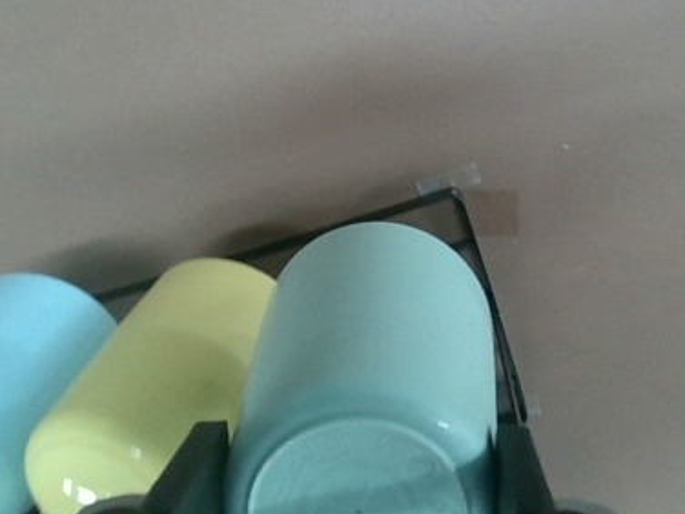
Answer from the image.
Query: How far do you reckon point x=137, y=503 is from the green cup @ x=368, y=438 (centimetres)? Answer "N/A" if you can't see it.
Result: 4.2 cm
